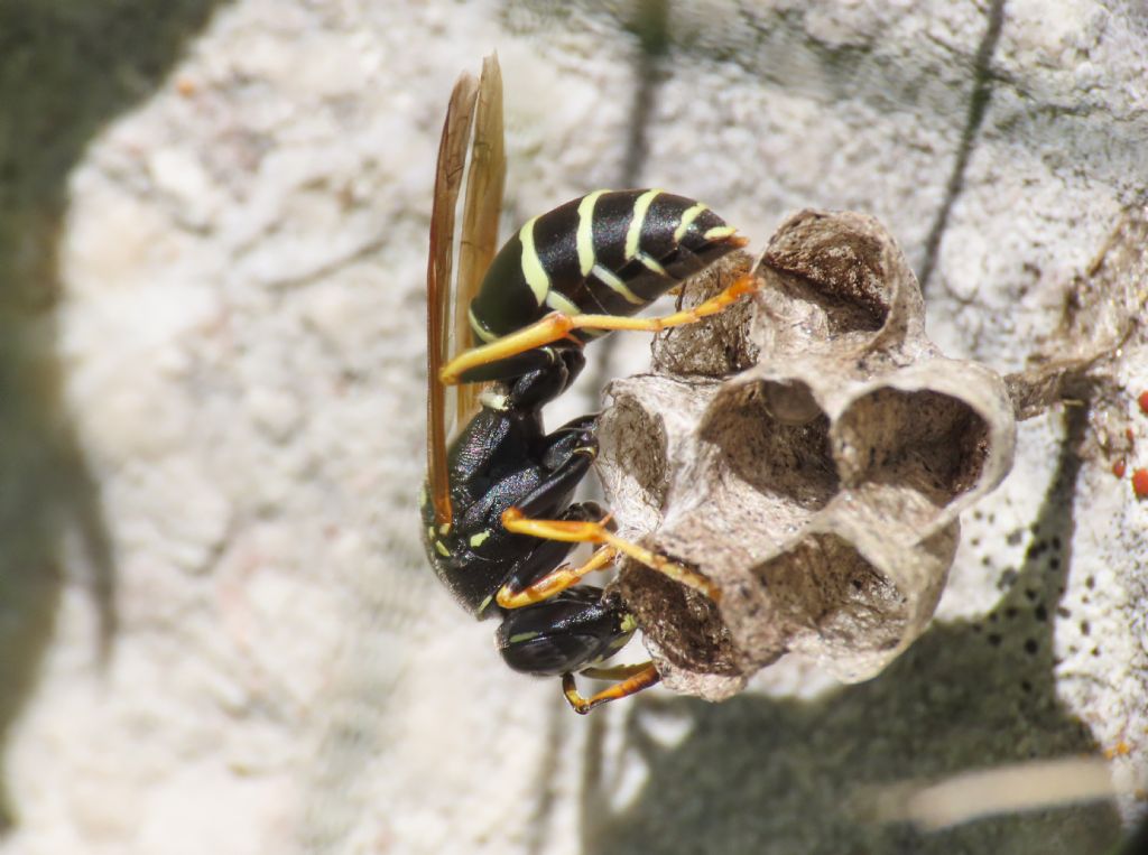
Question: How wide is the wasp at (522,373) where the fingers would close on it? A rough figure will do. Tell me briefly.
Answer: Close to 1 centimetre.

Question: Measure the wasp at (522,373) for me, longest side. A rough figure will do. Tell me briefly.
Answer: Looks like 2 centimetres.

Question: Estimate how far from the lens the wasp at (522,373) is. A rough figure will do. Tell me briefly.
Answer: 5 centimetres or so.

